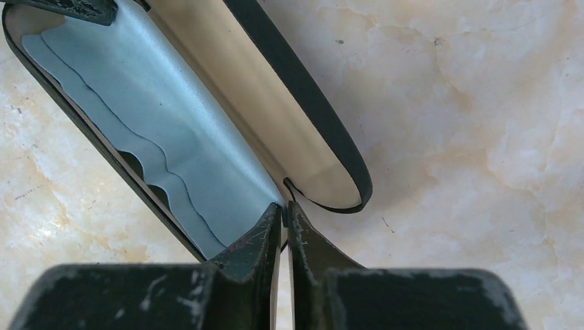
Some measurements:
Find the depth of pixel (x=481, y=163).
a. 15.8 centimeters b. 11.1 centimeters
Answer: a. 15.8 centimeters
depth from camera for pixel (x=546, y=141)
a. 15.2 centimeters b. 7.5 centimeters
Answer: a. 15.2 centimeters
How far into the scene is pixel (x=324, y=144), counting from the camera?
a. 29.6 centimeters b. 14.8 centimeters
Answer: b. 14.8 centimeters
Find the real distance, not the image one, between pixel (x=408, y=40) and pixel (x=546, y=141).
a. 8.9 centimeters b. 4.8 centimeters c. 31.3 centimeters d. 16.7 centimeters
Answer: a. 8.9 centimeters
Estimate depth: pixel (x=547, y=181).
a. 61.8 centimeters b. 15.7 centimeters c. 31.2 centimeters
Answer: b. 15.7 centimeters
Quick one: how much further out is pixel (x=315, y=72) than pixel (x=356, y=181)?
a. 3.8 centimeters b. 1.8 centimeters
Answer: a. 3.8 centimeters
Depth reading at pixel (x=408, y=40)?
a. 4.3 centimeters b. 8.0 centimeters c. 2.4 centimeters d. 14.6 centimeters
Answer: d. 14.6 centimeters
